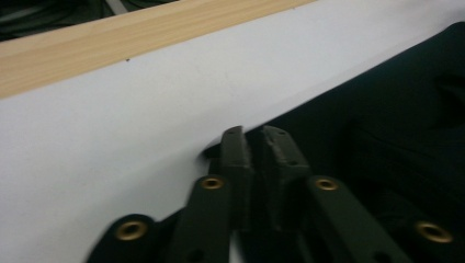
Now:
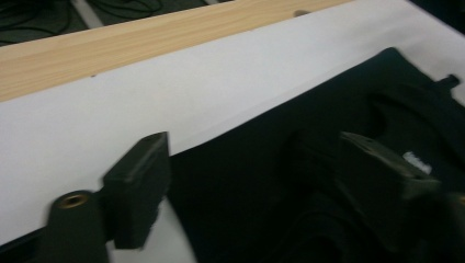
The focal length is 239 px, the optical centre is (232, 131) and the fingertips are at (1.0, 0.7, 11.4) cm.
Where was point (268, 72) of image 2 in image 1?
[315, 53]
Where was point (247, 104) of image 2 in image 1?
[293, 89]
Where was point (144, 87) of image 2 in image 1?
[180, 70]
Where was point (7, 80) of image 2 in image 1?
[45, 67]
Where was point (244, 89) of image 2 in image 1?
[289, 72]
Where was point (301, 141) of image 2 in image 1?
[360, 130]
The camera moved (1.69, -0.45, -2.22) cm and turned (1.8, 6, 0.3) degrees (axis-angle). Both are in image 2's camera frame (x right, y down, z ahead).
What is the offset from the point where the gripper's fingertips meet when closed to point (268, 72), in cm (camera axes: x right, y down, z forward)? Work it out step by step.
In image 1: (315, 53)
Lens distortion: small
Without the rotation = (315, 53) rotated by (-1.8, -6, -0.3) degrees = (287, 63)
Parallax in x = 287 - 268 = 19 px
Pixels from centre = 287 - 232 = 55 px
Depth = (focal length * move right - pixels from centre * move ahead) / parallax = (239 * 1.69 - 55 * (-2.22)) / 19 = (403.91 - (-122.1)) / 19 = 526.01 / 19 = 27.7 cm
Right of the camera = (x - centre x) * depth / focal length = (268 - 232) * 27.7 / 239 = 4.2 cm
Down from the camera = (y - centre y) * depth / focal length = (72 - 131) * 27.7 / 239 = -6.8 cm
From the fingertips = (right, down, depth) - fingertips = (4.2, -6.8, 27.7) - (1.0, 0.7, 11.4) = (3.2, -7.5, 16.3) cm
Between the fingers? no
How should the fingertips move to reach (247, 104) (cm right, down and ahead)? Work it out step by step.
In image 1: (293, 89)
Lens distortion: small
Without the rotation = (293, 89) rotated by (-1.8, -6, -0.3) degrees = (267, 97)
Parallax in x = 267 - 247 = 20 px
Pixels from centre = 267 - 232 = 35 px
Depth = (focal length * move right - pixels from centre * move ahead) / parallax = (239 * 1.69 - 35 * (-2.22)) / 20 = (403.91 - (-77.7)) / 20 = 481.61 / 20 = 24.1 cm
Right of the camera = (x - centre x) * depth / focal length = (247 - 232) * 24.1 / 239 = 1.5 cm
Down from the camera = (y - centre y) * depth / focal length = (104 - 131) * 24.1 / 239 = -2.7 cm
From the fingertips = (right, down, depth) - fingertips = (1.5, -2.7, 24.1) - (1.0, 0.7, 11.4) = (0.5, -3.4, 12.7) cm
Between the fingers? no
